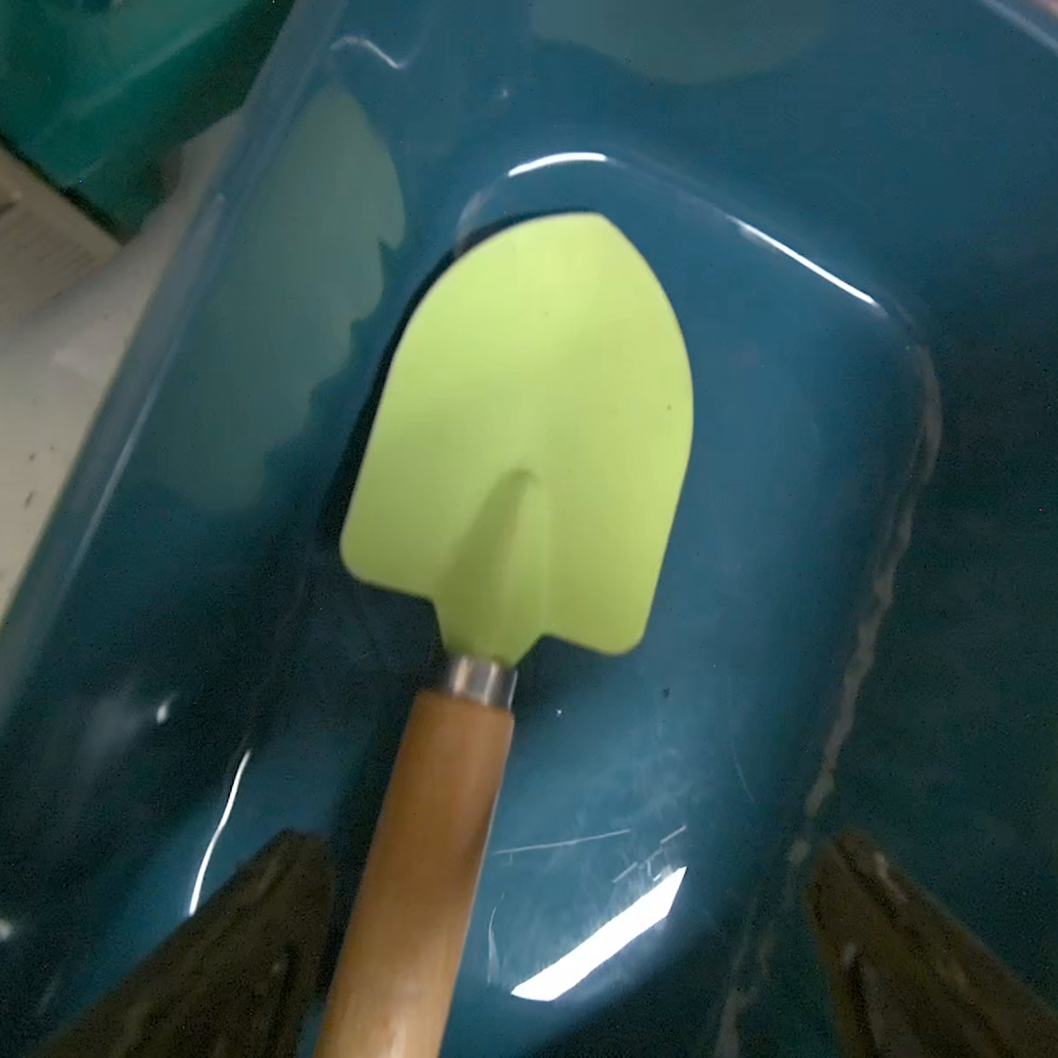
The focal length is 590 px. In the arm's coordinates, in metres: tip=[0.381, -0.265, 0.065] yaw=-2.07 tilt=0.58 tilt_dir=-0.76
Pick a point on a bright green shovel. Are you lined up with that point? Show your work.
Bright green shovel: at (530, 443)
Where the gripper would land: (538, 763)
Gap right in the image ≈ -0.003 m
Gap up in the image ≈ 0.072 m
Image right, in the arm's axes = (cos(yaw), sin(yaw)) = (cos(-2.07), sin(-2.07)) = (-0.479, -0.878)
Image up, in the arm's axes = (-sin(yaw), cos(yaw)) = (0.878, -0.479)
Move = gap right × image right + gap up × image up = -0.003 × (-0.479, -0.878) + 0.072 × (0.878, -0.479) = (0.065, -0.032) m
Goal = tip + move = (0.381, -0.265) + (0.065, -0.032) = (0.446, -0.297) m
Distance to move = √(0.065² + (-0.032)²) = 0.072 m
Lined up (within 0.02 m)? 0.072 ≥ 0.02, so no
